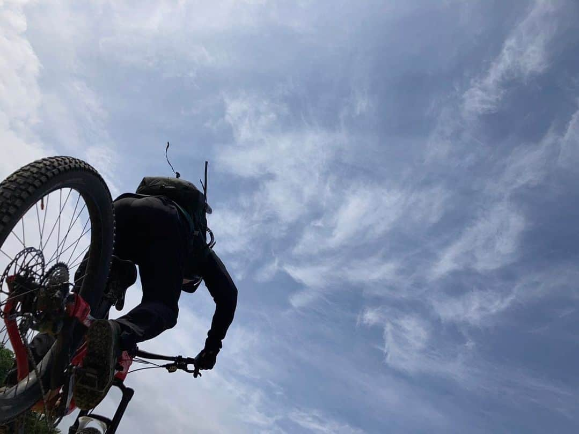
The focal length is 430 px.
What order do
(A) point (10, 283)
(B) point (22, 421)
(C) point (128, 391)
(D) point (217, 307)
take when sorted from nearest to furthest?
(A) point (10, 283) < (B) point (22, 421) < (C) point (128, 391) < (D) point (217, 307)

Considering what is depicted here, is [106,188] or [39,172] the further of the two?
[106,188]

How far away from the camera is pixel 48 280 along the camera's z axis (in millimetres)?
3087

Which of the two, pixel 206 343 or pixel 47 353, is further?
pixel 206 343

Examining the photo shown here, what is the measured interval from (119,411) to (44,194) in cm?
234

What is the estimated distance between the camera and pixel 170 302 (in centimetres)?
393

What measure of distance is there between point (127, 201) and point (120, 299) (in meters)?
1.01

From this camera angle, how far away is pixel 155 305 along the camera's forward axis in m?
3.72

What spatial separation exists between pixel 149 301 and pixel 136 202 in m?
1.04

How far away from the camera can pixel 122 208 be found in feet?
14.2

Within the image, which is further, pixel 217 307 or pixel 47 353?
pixel 217 307

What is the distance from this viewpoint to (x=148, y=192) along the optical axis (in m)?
4.80

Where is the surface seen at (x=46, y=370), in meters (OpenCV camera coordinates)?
(-2.00, 1.26, 3.48)

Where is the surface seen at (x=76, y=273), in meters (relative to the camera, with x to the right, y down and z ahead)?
(-2.07, 0.55, 4.12)

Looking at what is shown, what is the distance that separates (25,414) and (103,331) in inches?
46.8

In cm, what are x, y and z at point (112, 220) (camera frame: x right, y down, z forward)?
(-162, 3, 386)

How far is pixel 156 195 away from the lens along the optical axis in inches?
183

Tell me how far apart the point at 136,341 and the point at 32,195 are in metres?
1.34

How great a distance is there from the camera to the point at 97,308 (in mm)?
4065

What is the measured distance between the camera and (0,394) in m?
3.17

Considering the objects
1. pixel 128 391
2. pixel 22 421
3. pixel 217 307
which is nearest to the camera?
pixel 22 421

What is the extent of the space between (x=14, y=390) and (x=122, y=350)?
36.3 inches

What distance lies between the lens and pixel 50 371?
3491mm
